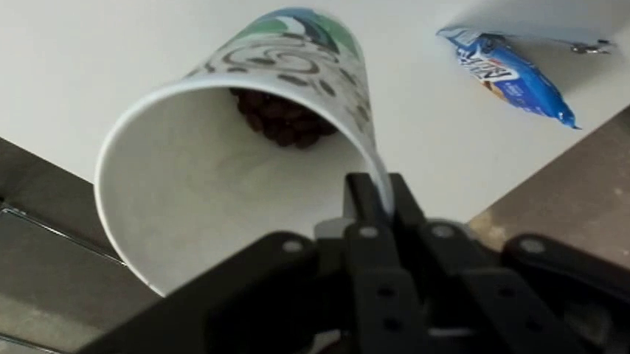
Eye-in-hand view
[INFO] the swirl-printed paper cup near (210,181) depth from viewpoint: 20.7 centimeters
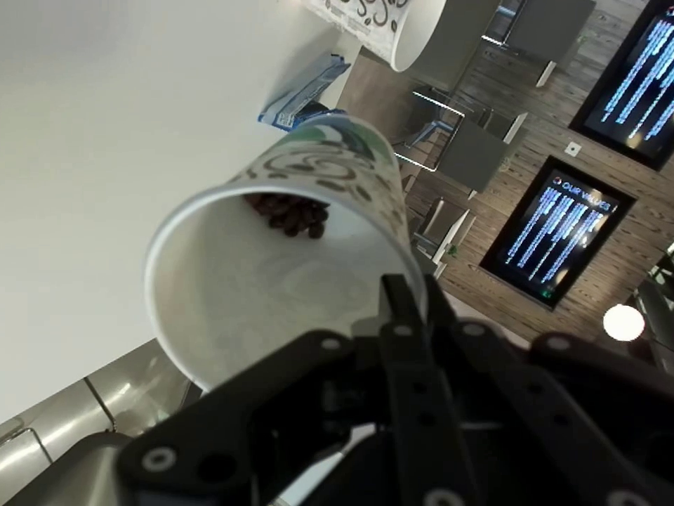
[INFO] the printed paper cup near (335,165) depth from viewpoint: 16.8 centimeters
